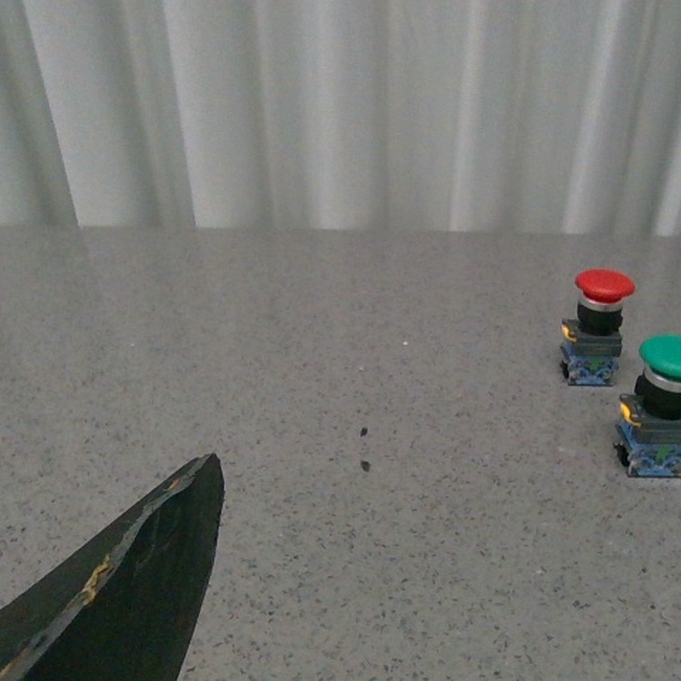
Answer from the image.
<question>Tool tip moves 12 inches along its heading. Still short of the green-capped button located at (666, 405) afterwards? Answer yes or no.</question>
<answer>no</answer>
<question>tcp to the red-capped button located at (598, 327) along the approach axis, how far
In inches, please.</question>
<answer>10.3 inches ahead.</answer>
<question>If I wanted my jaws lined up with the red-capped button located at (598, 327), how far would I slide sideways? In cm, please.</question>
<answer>Close to 12.9 centimetres right.</answer>
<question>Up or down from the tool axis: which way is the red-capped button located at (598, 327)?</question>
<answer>To aim directly at the red-capped button located at (598, 327), the end effector must shift, in its own frame, down.</answer>
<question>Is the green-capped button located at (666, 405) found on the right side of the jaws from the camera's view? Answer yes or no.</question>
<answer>yes</answer>
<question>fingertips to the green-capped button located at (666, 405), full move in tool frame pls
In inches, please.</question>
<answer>Move the gripper 5.3 inches right, 4.1 inches down and 6.5 inches forward.</answer>
